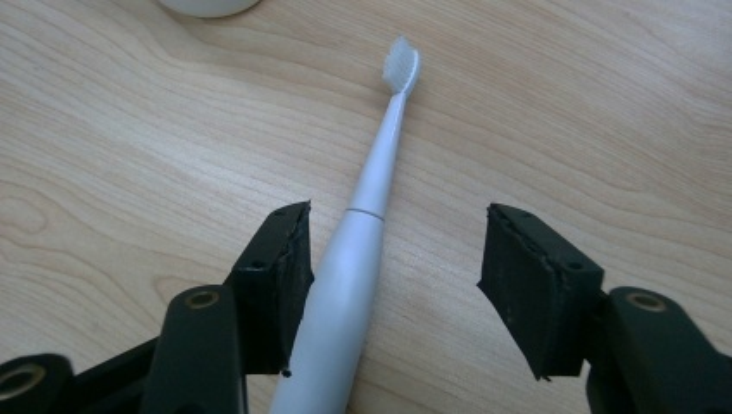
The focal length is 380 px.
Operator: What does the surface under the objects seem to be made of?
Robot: It seems to be made of light-coloured wood or a wood-grain laminate.
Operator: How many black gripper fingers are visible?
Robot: Two
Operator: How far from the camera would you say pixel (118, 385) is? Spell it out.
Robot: six centimetres
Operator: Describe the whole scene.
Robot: A white electric toothbrush lies on a light wood-grain surface, with its bristled head pointing toward the top of the photo. Black gripper fingers reach in from the lower left and lower right, on either side of the handle. Part of a pale, rounded object shows at the top left edge.
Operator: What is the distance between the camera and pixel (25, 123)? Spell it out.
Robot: seventeen centimetres
